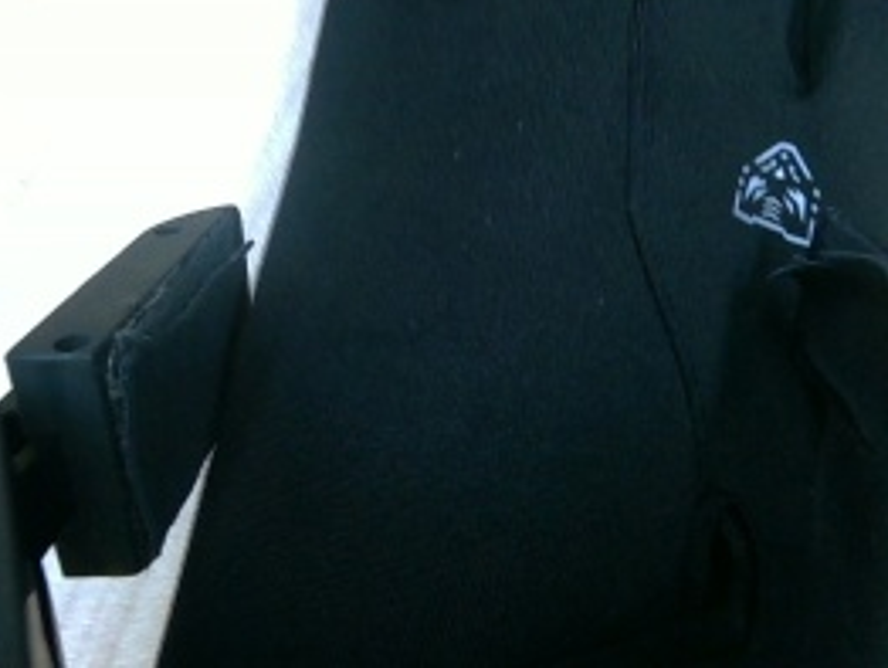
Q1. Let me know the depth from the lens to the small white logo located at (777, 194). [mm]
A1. approximately 112mm

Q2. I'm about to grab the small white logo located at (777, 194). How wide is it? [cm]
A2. approximately 1.3cm

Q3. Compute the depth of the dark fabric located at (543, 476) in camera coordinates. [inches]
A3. approximately 3.9in

